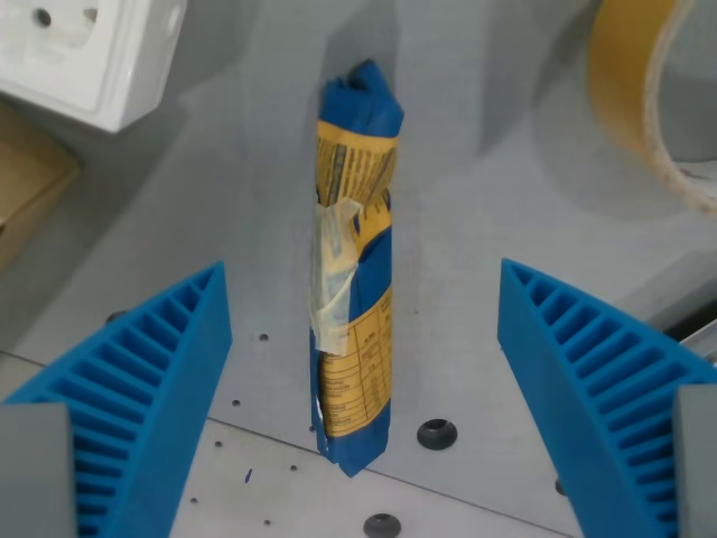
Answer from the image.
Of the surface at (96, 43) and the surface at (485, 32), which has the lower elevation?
The surface at (485, 32).
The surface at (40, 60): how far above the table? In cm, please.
Approx. 4.2 cm.
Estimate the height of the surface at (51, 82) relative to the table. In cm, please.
Approx. 4.6 cm.
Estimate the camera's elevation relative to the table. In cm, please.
Approx. 24.0 cm.
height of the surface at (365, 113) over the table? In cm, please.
Approx. 3.5 cm.
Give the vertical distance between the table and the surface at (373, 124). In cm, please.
Approx. 3.6 cm.
